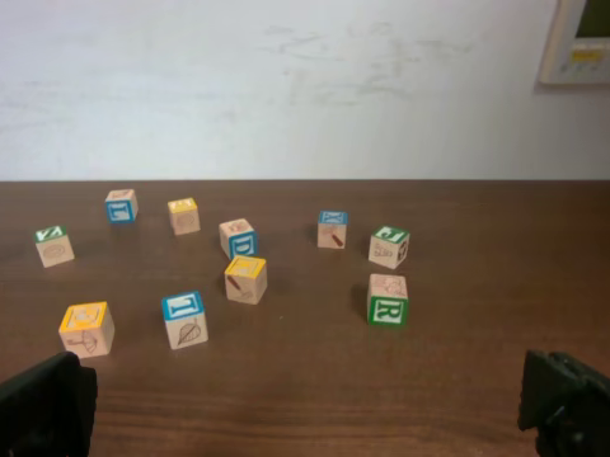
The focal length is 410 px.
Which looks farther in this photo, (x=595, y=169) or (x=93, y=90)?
(x=595, y=169)

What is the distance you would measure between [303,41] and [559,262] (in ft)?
1.289

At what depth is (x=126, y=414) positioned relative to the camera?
27.1 cm

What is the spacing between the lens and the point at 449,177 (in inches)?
24.62

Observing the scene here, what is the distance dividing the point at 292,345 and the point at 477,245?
25.4 cm

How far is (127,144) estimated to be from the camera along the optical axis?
0.591 m

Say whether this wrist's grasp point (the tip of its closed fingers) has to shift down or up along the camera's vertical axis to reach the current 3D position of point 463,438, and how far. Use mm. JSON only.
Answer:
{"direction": "down", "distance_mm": 98}

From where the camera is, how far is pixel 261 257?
43.9 cm

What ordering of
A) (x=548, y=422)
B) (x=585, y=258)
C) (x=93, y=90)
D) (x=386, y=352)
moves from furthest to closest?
(x=93, y=90)
(x=585, y=258)
(x=386, y=352)
(x=548, y=422)

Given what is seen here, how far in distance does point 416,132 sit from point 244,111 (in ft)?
0.797

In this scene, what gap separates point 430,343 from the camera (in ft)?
1.096

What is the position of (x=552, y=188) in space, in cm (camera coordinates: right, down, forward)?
(35.5, -5.8, 60.6)

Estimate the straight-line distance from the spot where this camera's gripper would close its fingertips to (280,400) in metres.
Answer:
0.207

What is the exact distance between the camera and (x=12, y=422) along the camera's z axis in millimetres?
65

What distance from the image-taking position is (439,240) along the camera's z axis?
1.553ft

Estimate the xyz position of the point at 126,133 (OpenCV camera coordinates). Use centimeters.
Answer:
(-25.8, -13.7, 58.3)

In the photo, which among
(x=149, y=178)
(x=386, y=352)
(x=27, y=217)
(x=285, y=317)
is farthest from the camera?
(x=149, y=178)

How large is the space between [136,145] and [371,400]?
48.7 cm

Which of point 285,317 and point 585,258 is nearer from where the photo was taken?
point 285,317

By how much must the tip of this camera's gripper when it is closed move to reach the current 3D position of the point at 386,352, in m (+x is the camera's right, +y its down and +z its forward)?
(0.068, 0.062, 0.230)

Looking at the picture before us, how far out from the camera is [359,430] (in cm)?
26.5

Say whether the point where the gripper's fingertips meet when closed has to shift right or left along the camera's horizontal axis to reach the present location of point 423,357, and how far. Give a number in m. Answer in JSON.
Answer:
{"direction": "right", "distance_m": 0.096}

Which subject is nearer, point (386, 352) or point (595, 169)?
point (386, 352)

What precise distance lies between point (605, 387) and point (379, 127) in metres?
0.540

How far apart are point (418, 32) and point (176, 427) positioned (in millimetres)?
511

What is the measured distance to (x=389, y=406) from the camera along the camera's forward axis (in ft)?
0.925

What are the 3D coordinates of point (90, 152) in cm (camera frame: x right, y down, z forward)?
(-31.9, -11.3, 59.7)
